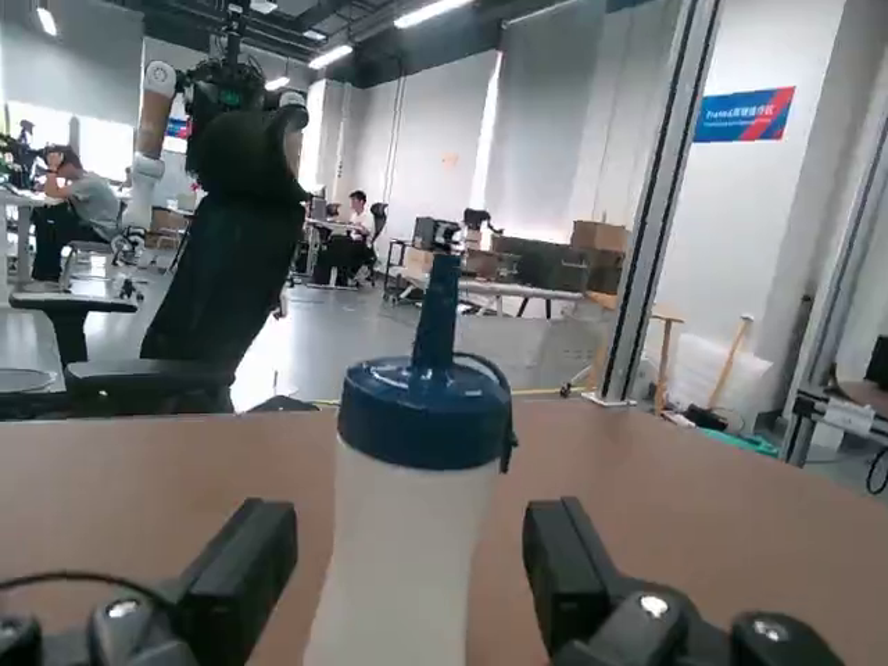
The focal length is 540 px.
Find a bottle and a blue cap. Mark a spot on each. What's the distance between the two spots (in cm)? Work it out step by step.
Bottle: at (404, 557), depth: about 15.5 cm
Blue cap: at (423, 410), depth: about 14.7 cm
Gap in the image plane: about 4.4 cm
Depth gap = 15.5 - 14.7 = 0.8 cm
Straight-line distance = sqrt(gap in the image plane^2 + depth gap^2) = sqrt(4.4^2 + 0.8^2) = 4.5 cm
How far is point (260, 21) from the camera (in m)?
5.921
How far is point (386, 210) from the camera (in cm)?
669.9
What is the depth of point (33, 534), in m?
0.306
